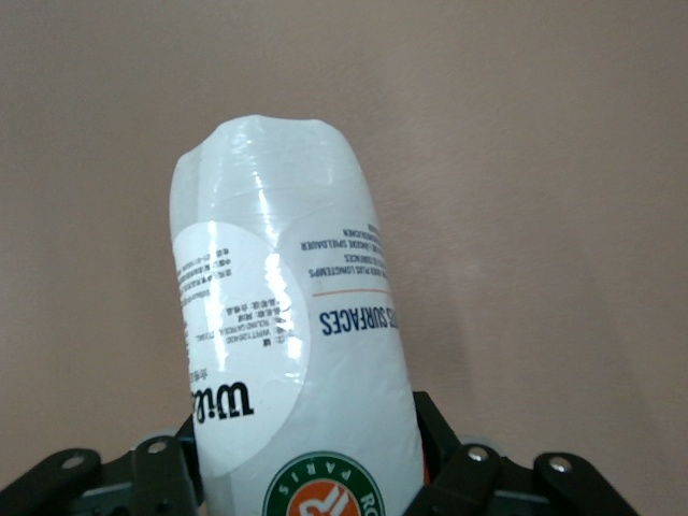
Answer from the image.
The can seen at (285,312) and the spot at pixel (598,311) sit about 13.3 cm from each other.
Measured from the camera, the spot at pixel (423,41) is 21.2 cm away.
From the spot at pixel (407,206) to the spot at pixel (342,33) it is 10.6 cm.
Along the camera's viewing axis, the spot at pixel (407,206) is 19.1 cm out.
The vector from the spot at pixel (547,430) to the spot at pixel (481,303) has a length of 5.5 cm.
